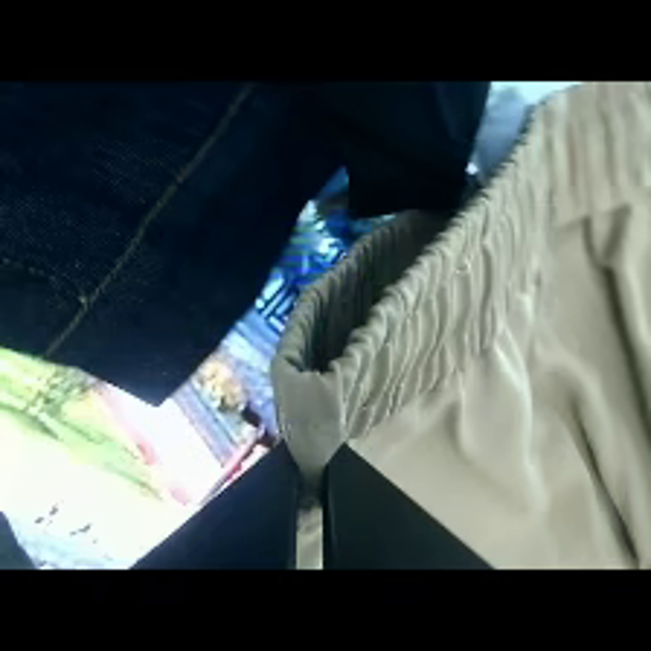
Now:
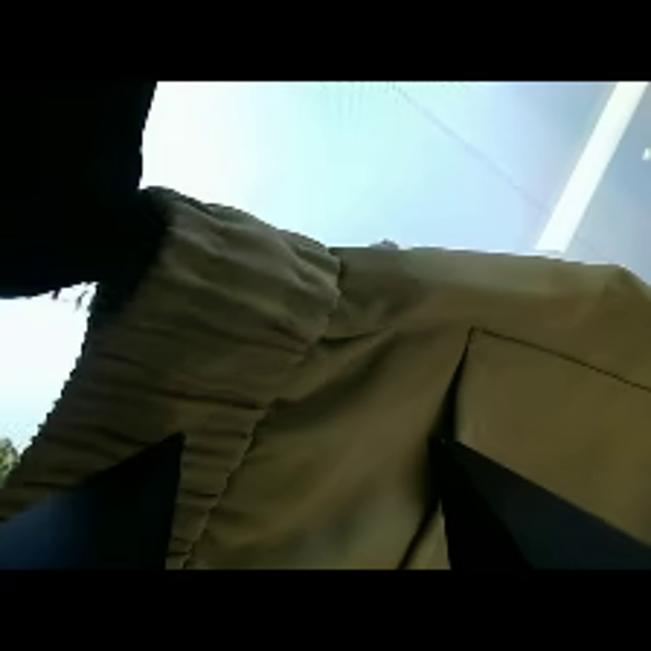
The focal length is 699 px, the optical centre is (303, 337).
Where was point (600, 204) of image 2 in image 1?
out of view
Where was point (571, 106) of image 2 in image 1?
out of view
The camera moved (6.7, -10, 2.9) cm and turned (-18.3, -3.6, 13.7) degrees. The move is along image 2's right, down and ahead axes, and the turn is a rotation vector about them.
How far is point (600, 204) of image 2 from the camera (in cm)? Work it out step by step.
Same point in image 1: out of view, so can't triangulate
Depth ≈ 29.4 cm
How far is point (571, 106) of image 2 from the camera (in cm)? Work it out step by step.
Same point in image 1: out of view, so can't triangulate
Depth ≈ 27.3 cm
